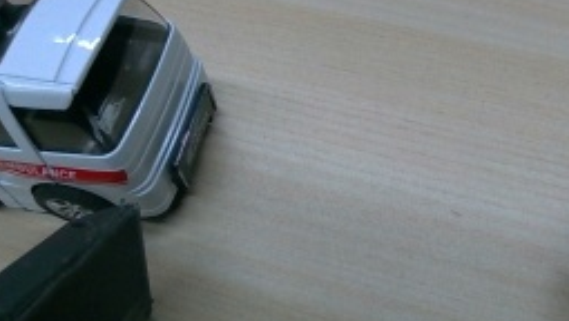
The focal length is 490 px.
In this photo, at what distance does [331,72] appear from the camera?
127 millimetres

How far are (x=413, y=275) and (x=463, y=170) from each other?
28 mm

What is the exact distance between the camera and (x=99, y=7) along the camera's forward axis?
0.087 metres

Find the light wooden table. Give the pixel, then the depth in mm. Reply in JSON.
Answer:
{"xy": [442, 90], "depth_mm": 121}

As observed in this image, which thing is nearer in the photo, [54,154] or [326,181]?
[54,154]

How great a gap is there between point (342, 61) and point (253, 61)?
24 mm

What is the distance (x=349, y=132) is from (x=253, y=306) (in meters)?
0.047

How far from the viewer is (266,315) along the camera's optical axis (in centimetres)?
9.6

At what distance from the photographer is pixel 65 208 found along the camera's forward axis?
102 millimetres

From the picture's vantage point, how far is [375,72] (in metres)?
0.126

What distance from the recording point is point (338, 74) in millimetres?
127

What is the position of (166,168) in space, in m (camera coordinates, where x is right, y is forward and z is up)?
(-0.023, 0.100, -0.002)

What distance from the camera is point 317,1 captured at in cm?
14.2

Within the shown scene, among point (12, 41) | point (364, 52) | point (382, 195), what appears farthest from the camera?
point (364, 52)

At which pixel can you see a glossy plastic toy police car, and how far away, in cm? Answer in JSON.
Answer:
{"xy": [39, 132], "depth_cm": 8.7}

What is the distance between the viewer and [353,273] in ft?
0.323

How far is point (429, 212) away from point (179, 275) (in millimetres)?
55

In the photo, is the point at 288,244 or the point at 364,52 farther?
the point at 364,52

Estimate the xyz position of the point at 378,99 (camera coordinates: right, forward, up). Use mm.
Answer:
(24, 121, 15)
